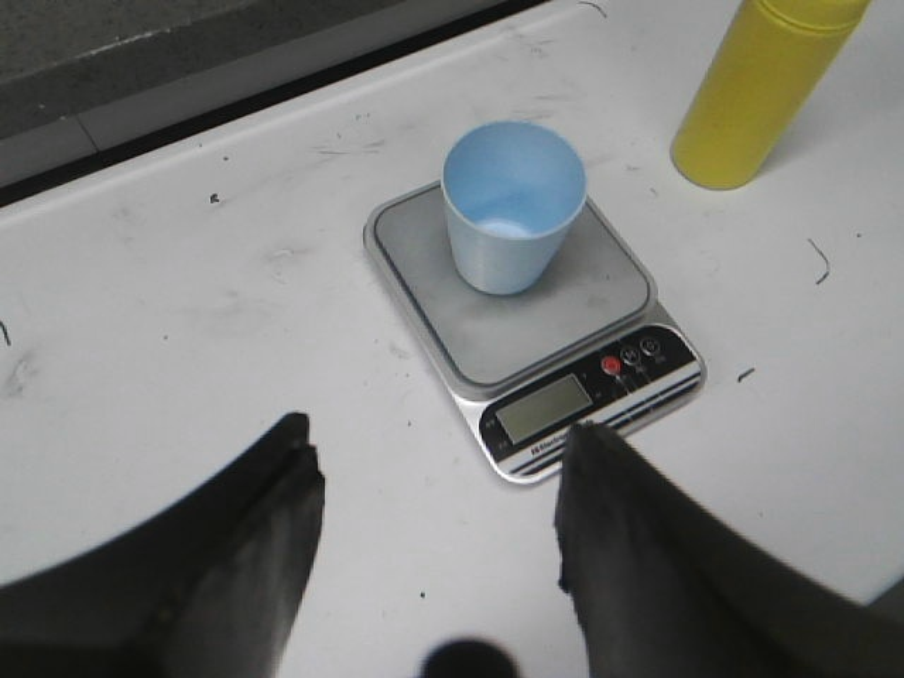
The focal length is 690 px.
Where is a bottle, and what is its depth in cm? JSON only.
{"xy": [780, 45], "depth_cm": 39.3}
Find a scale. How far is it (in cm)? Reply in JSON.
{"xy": [582, 346], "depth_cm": 40.8}
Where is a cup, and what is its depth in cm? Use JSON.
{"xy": [513, 177], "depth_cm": 39.3}
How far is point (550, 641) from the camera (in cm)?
36.3
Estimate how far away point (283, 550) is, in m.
0.098
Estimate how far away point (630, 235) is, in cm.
48.7
